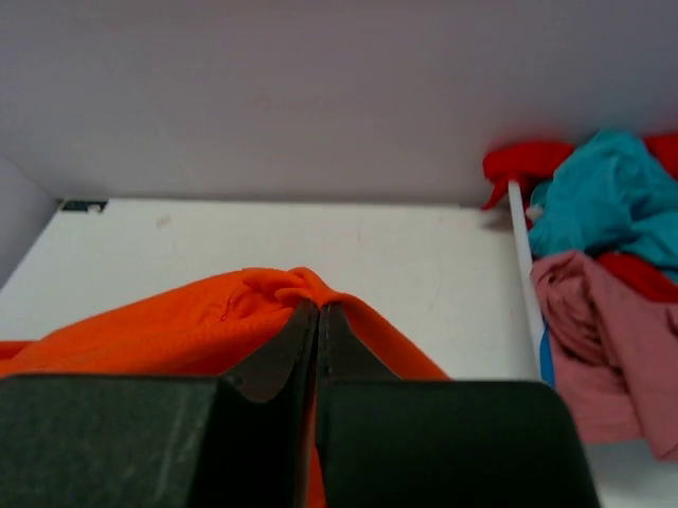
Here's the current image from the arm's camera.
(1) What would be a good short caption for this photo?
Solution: A gripper holds bright orange fabric over a white table beside a pile of colorful cloth.
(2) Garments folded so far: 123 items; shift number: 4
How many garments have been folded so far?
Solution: 123 items
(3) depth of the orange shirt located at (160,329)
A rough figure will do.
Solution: 18 cm
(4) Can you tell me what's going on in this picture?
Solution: A dark two-fingered gripper is pinching a piece of orange cloth above a white surface, with red, teal and pink fabrics heaped on the right.
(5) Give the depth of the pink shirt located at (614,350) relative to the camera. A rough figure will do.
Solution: 37 cm
